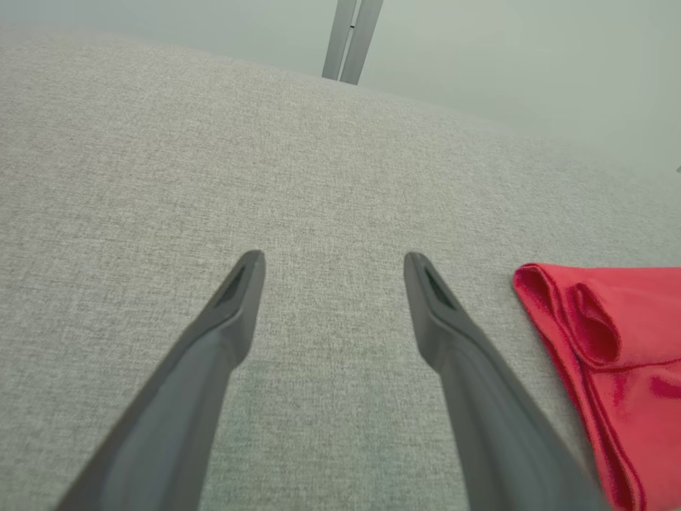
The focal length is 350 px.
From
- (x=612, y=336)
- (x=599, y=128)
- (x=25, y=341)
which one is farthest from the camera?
(x=599, y=128)

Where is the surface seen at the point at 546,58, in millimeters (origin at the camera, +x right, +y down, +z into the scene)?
(422, -403, 695)

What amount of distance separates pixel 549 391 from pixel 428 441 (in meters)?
0.070

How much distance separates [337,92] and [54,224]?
10.55 inches

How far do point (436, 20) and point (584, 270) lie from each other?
1.963 ft

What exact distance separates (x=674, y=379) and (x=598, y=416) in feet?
0.211

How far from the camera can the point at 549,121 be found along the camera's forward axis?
0.805 m

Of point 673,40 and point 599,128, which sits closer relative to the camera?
point 673,40

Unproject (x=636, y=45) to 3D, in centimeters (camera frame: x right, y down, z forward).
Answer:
(61.4, -43.4, 69.3)

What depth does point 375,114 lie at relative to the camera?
316 mm

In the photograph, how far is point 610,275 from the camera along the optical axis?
226 millimetres

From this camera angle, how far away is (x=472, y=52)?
67.1 cm

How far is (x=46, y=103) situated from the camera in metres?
0.204

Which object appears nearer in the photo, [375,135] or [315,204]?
[315,204]

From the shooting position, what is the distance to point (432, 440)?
0.141 metres

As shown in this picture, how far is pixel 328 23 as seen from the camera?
60.6 centimetres

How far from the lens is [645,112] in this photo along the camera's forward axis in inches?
32.04

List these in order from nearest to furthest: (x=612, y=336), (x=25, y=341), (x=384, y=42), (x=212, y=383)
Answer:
1. (x=212, y=383)
2. (x=25, y=341)
3. (x=612, y=336)
4. (x=384, y=42)

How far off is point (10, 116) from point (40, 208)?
0.090m

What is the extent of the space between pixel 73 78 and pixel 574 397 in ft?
1.212

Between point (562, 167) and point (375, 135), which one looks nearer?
point (375, 135)

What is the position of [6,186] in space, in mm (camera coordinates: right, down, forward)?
(-165, -34, 156)

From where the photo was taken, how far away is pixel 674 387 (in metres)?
0.186
